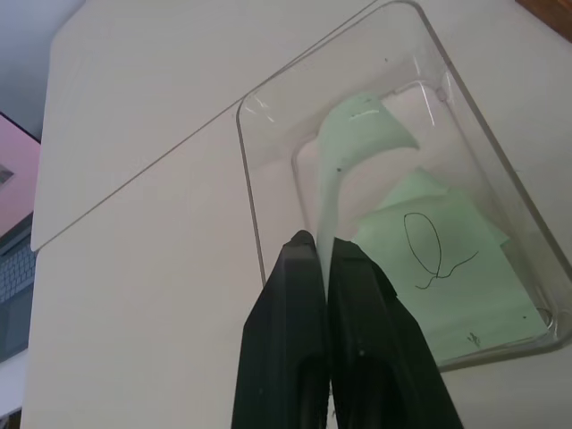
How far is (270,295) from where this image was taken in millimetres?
69

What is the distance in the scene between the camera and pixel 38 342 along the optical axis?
37.8 centimetres

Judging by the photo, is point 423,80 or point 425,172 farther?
point 423,80

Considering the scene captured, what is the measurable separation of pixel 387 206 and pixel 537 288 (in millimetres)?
77

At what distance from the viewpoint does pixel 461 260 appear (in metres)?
0.158

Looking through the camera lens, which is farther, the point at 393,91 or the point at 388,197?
the point at 393,91

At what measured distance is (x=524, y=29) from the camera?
191 millimetres

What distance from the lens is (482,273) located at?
0.503 ft

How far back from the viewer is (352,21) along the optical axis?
26.1 cm

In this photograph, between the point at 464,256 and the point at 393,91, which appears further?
the point at 393,91

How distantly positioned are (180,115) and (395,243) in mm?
259

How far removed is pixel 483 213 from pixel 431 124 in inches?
2.42

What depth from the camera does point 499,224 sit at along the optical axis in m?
0.173

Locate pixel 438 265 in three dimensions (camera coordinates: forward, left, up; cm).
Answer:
(16.2, -7.1, -2.3)

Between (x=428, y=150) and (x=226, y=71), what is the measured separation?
0.689ft

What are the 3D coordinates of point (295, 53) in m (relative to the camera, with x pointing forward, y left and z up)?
(0.279, -0.008, 0.132)

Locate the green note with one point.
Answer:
(362, 142)

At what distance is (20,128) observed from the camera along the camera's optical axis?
686 mm
